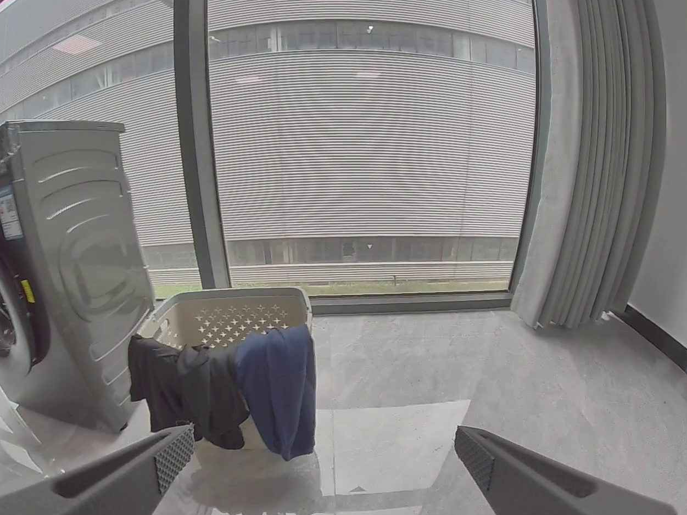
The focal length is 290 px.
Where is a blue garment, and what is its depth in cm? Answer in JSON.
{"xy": [274, 363], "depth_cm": 49.5}
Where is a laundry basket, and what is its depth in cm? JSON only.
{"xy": [212, 317], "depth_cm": 76.2}
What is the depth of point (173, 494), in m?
0.537
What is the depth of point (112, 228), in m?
0.687
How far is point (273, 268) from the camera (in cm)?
129.6
